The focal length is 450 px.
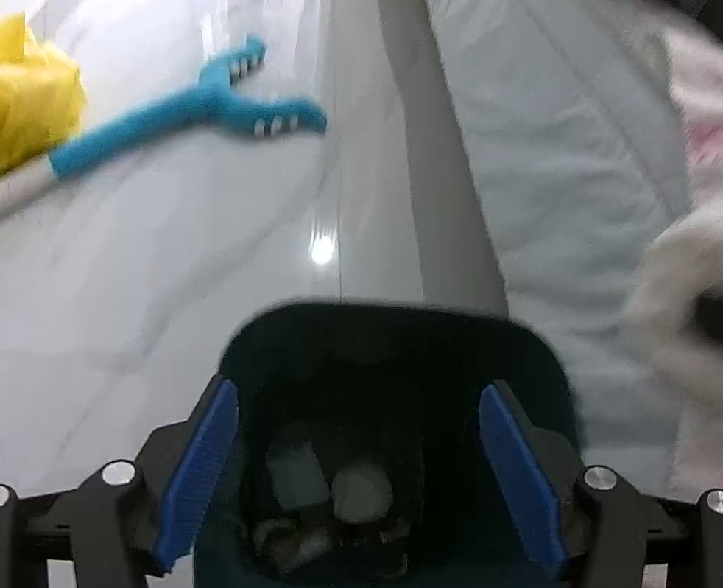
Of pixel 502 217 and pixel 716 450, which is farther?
pixel 502 217

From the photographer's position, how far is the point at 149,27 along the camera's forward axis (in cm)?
80.8

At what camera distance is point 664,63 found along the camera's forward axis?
22.3cm

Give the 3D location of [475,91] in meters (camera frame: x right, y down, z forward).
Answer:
(0.130, -0.226, 0.462)

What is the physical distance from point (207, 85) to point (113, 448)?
57.8cm

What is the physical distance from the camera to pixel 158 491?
0.071m

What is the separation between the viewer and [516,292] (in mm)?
390

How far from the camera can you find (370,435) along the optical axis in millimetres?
465

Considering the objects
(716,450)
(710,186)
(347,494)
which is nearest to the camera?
(716,450)

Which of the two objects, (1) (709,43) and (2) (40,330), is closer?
(1) (709,43)

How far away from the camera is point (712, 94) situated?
20.5 centimetres

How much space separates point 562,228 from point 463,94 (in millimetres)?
258

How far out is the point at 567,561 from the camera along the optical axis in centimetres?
6.0

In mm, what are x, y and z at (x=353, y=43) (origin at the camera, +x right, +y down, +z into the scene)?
(-16, -539, 870)

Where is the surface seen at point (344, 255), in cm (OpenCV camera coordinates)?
(-2.3, -5.3, 62.1)

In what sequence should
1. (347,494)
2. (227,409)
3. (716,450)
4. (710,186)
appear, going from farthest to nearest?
(347,494) → (710,186) → (716,450) → (227,409)

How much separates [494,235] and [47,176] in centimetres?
64.1

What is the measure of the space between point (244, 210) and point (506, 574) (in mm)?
553

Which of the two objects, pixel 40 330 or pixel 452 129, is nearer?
pixel 40 330

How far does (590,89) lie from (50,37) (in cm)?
112.2

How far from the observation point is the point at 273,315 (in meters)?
0.260

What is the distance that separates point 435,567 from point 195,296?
0.428 m

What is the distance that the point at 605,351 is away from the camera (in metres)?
0.263
